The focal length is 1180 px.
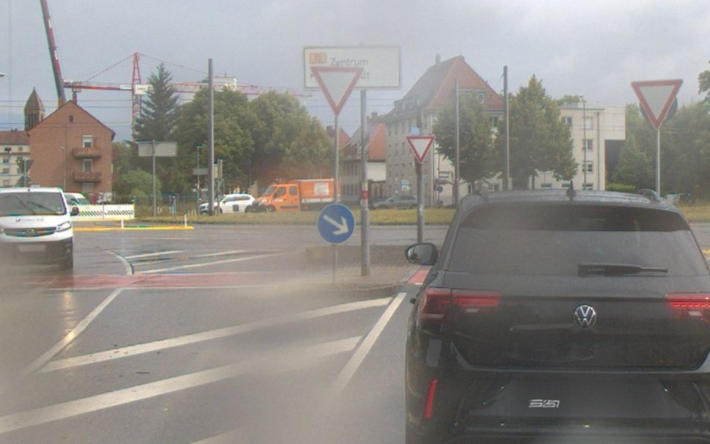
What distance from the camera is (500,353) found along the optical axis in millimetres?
5659

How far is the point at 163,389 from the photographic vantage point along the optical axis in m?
9.91

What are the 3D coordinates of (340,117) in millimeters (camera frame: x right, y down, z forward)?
(-224, -1531, 18314)

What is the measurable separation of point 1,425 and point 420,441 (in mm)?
4225

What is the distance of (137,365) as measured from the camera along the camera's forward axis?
37.7 feet

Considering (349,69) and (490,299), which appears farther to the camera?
(349,69)

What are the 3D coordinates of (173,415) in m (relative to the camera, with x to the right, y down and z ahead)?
(-1.27, 1.31, 8.62)

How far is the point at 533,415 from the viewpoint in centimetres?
559

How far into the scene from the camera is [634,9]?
17648 mm

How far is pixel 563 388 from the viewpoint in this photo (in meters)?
5.48

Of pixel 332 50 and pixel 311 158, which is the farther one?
pixel 332 50

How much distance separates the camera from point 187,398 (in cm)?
931

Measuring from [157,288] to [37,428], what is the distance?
13009 mm

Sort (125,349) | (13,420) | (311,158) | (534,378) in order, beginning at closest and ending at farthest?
(534,378) < (13,420) < (125,349) < (311,158)

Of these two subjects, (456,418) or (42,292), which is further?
(42,292)

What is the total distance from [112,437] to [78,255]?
23.0 metres

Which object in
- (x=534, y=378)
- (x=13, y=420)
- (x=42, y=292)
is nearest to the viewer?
(x=534, y=378)

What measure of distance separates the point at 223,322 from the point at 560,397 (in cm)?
958

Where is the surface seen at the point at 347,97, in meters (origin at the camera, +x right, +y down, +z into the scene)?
(-0.11, -1.82, 18.17)

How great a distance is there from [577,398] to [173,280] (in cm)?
1863

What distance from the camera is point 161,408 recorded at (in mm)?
9130

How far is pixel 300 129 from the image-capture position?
22.4 meters

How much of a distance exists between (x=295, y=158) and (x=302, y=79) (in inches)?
163
